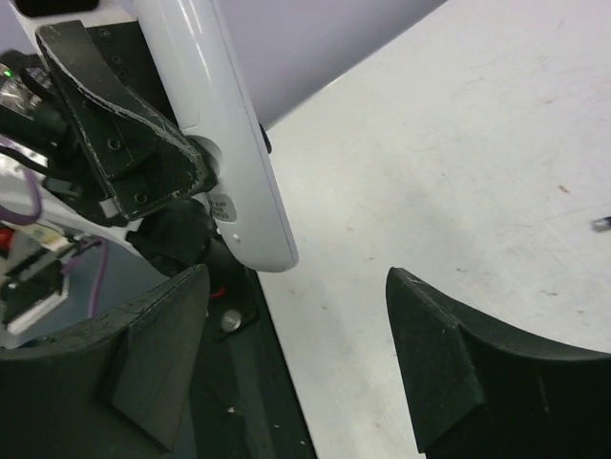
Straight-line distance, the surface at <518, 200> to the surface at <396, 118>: 8.4 inches.
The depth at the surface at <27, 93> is 8.9 inches.
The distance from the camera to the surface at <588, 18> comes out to 18.2 inches.
